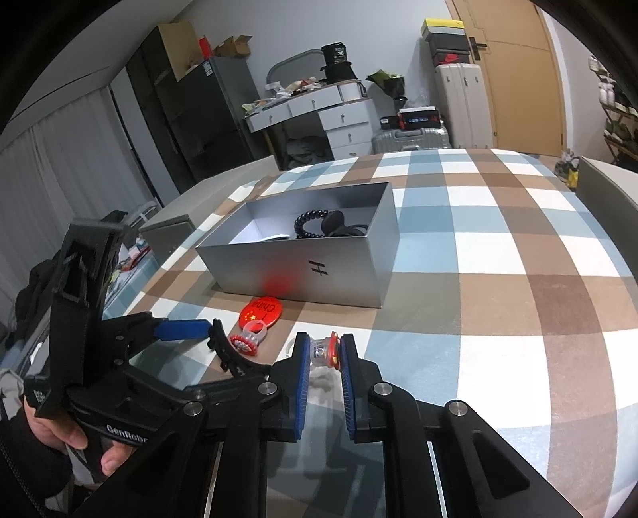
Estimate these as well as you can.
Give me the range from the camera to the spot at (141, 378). 0.101 meters
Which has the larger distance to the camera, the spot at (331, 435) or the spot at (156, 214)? the spot at (156, 214)
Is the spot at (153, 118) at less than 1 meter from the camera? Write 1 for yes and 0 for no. 0
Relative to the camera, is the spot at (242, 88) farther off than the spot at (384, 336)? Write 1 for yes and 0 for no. 1
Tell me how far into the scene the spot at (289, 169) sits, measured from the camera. 1.926 meters
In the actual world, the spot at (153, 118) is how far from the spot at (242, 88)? 1.199 meters
